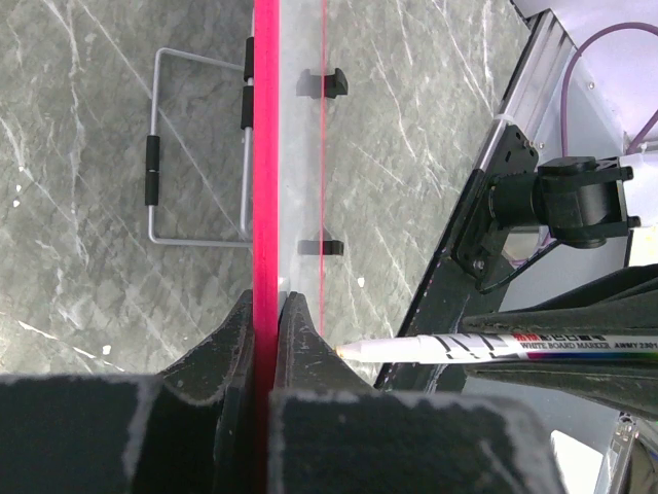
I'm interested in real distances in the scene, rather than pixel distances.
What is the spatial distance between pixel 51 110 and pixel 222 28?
0.155m

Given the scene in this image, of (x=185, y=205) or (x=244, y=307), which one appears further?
(x=185, y=205)

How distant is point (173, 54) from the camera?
34.5 cm

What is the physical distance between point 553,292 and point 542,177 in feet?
0.756

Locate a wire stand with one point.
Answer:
[150, 154]

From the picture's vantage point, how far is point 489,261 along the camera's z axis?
556mm

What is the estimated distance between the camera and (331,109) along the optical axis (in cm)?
43.3

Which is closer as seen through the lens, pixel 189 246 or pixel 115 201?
pixel 115 201

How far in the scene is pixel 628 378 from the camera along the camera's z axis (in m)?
0.136

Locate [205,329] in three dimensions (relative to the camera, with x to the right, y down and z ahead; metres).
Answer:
(-0.104, 0.069, 0.363)

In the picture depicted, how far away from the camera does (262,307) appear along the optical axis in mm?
104

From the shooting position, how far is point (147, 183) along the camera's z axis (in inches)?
13.10

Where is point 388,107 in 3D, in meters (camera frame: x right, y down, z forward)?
(0.061, -0.147, 0.474)

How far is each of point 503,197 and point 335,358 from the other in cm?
49.4

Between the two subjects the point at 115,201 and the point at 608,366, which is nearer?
the point at 608,366

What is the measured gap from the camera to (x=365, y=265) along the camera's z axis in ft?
1.504

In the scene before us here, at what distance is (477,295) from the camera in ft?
1.813

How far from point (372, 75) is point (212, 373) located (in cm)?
43.7
